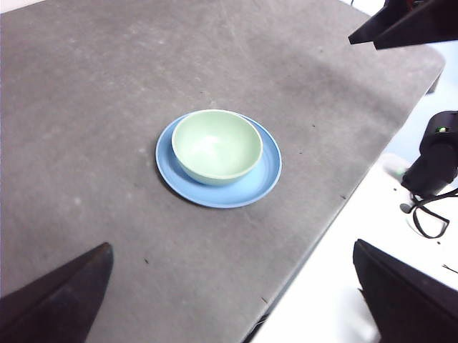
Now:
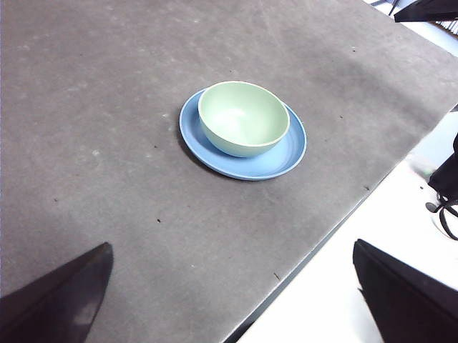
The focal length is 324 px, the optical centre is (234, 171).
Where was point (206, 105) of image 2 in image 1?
[179, 140]
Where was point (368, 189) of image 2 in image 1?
[345, 197]
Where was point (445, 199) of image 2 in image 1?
[418, 198]
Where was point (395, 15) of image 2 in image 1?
[349, 34]
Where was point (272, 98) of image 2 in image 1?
[243, 121]
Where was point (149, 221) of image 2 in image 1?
[137, 263]
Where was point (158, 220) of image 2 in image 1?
[146, 261]
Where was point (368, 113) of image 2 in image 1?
[339, 117]
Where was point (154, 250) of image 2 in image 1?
[145, 293]
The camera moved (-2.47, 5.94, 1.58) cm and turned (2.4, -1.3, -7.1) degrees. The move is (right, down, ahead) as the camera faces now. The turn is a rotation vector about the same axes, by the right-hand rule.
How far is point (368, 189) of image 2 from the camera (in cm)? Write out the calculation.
In image 1: (345, 197)
Lens distortion: small
Corrected for the turn = (345, 197) rotated by (-2.4, 1.3, 7.1) degrees = (349, 225)
Parallax in y = 225 − 189 = 36 px
Pixels from centre = 225 − 171 = 54 px
Depth = (focal length × move down − pixels from centre × move ahead) ÷ parallax = (324 × 5.94 − 54 × 1.58) ÷ 36 = (1924.56 − 85.32) ÷ 36 = 1839.24 ÷ 36 = 51.1 cm
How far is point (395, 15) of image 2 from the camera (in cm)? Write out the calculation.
In image 1: (349, 34)
Lens distortion: small
Corrected for the turn = (349, 34) rotated by (-2.4, 1.3, 7.1) degrees = (371, 64)
Parallax in y = 64 − 15 = 49 px
Pixels from centre = 64 − 171 = -107 px
Depth = (focal length × move down − pixels from centre × move ahead) ÷ parallax = (324 × 5.94 − (-107) × 1.58) ÷ 49 = (1924.56 − (-169.06)) ÷ 49 = 2093.62 ÷ 49 = 42.7 cm
